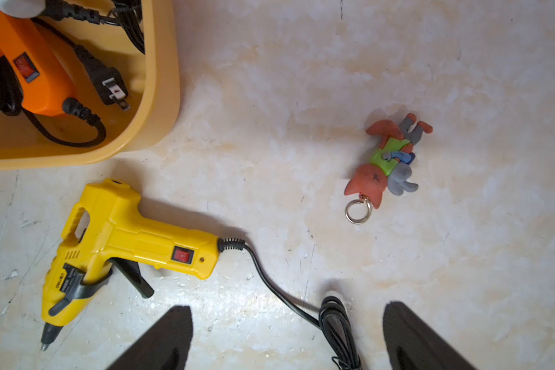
Which thirds line could the yellow glue gun seen at column 123, row 240 reach without crossing the centre of the frame: right or left? -> left
If a scanner swept across the photo starting from its right edge, which would it reach first, the small toy seen at column 387, row 172 or the yellow glue gun seen at column 123, row 240? -> the small toy
If the photo were flipped horizontally, which side would the small toy seen at column 387, row 172 be on, right or left? -> left
